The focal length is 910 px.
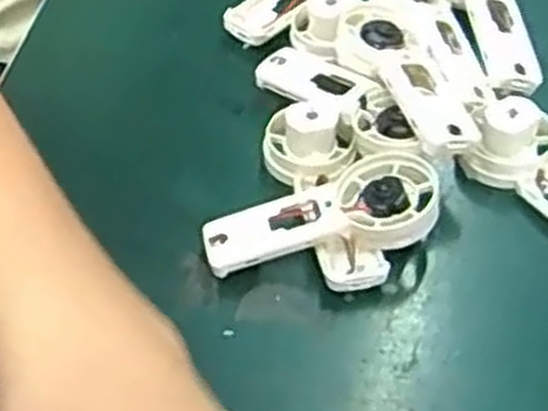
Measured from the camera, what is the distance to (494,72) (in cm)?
41.3

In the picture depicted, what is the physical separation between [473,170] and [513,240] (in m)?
0.034

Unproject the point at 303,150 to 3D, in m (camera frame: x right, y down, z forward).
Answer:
(0.012, -0.023, 0.390)

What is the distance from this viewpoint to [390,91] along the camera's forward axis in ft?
1.285

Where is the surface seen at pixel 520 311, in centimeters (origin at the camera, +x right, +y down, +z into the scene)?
(9.7, 4.2, 37.3)

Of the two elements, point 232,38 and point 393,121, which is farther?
point 232,38

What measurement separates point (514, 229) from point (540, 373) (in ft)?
0.213

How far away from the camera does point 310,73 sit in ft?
1.344

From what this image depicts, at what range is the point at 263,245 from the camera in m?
0.357

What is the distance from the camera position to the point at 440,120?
0.370 m

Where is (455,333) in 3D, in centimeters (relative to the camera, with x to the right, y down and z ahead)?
(7.2, 5.1, 37.3)

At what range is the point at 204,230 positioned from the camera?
14.44 inches

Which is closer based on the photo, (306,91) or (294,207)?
(294,207)

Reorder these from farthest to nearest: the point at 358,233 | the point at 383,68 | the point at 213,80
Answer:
the point at 213,80
the point at 383,68
the point at 358,233

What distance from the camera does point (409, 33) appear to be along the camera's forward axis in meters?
0.416

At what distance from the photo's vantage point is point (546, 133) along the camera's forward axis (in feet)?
1.298

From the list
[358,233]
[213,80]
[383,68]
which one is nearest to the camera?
[358,233]

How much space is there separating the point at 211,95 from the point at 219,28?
0.144ft

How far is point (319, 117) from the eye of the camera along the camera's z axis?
0.387 meters

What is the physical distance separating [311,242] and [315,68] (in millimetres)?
93

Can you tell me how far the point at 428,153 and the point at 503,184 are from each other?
45mm

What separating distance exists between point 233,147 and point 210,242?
2.45 inches

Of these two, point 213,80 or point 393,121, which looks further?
point 213,80
